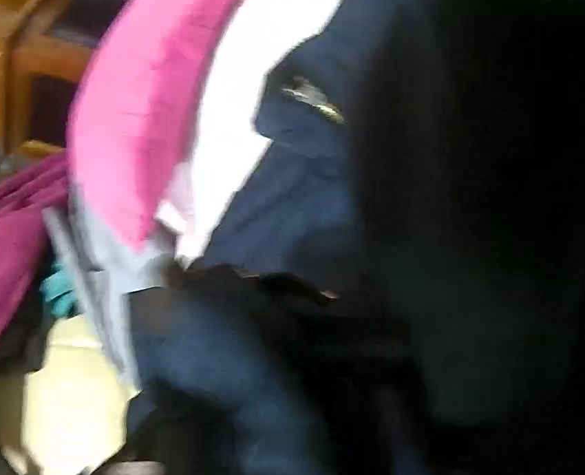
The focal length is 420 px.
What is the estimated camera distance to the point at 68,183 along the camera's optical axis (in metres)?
0.804

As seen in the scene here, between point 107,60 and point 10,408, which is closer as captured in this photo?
point 107,60

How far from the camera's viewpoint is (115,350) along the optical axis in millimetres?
679

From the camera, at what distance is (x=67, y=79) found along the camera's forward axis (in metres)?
0.770

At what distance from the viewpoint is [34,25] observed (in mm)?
696

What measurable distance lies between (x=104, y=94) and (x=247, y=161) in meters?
0.207

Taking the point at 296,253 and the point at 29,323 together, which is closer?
the point at 296,253

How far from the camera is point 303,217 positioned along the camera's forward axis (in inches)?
10.33

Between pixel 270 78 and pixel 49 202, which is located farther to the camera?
pixel 49 202

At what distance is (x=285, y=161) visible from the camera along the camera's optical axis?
292mm

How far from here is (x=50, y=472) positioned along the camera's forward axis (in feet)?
1.957

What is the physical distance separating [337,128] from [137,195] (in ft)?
1.037

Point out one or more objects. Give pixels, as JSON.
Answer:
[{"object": "jacket", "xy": [533, 207]}]

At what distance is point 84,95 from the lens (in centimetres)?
52.9

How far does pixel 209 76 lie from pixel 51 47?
51.6 cm

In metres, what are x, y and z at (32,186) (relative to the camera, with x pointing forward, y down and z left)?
(0.797, -0.123, 0.569)

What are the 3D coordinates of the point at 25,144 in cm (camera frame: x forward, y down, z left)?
(91.8, -25.6, 68.7)

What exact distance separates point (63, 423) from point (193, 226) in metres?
0.456
